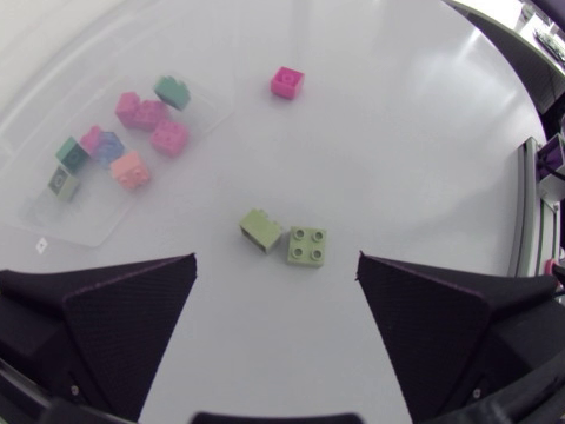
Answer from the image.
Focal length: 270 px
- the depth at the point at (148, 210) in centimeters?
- 24.7 cm
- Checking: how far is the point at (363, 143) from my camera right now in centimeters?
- 28.7 cm
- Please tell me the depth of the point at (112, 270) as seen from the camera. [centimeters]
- 6.4 cm
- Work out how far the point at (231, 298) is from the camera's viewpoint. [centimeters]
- 22.5 cm
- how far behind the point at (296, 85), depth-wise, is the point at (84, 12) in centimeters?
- 5.5 cm
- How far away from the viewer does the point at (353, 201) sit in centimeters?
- 26.2 cm
